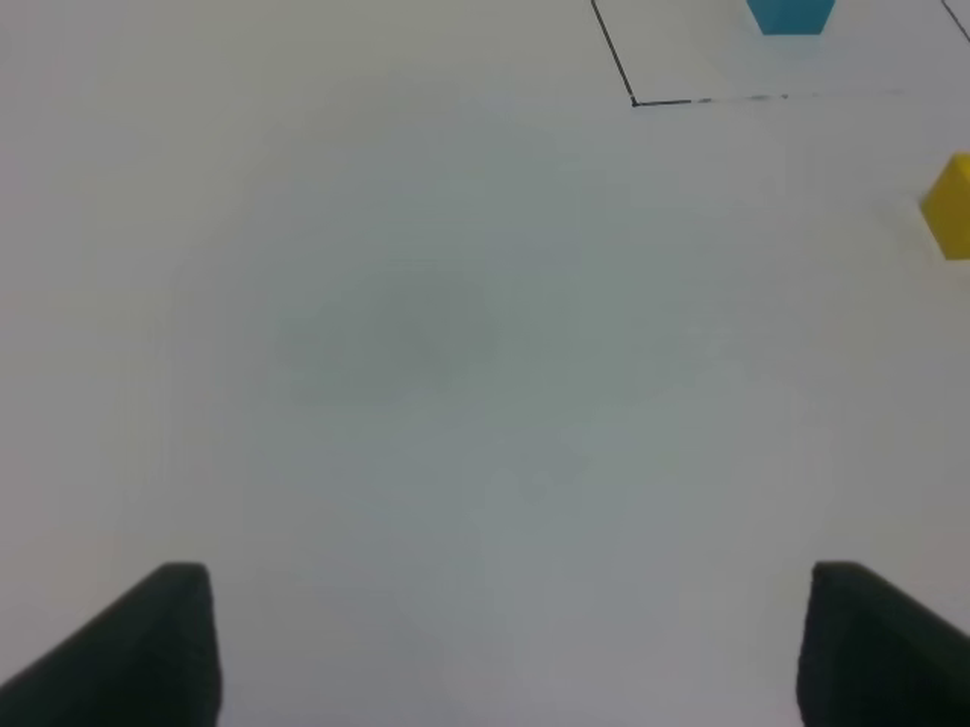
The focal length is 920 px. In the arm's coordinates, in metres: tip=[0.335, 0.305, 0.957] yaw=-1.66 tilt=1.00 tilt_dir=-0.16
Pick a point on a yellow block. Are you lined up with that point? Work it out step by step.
Yellow block: at (948, 200)
Going straight down, the gripper lands: below the picture
Offset right in the picture ≈ 0.252 m
Offset up in the picture ≈ 0.286 m
Picture right, in the arm's axes = (cos(yaw), sin(yaw)) = (cos(-1.66), sin(-1.66)) = (-0.089, -0.996)
Picture up, in the arm's axes = (-sin(yaw), cos(yaw)) = (0.996, -0.089)
Move = offset right × picture right + offset up × picture up = 0.252 × (-0.089, -0.996) + 0.286 × (0.996, -0.089) = (0.262, -0.276) m
New position = tip + move = (0.335, 0.305) + (0.262, -0.276) = (0.597, 0.029) m
Length of the move = √(0.262² + (-0.276)²) = 0.381 m
Lined up (within 0.02 m)? 0.381 ≥ 0.02, so no
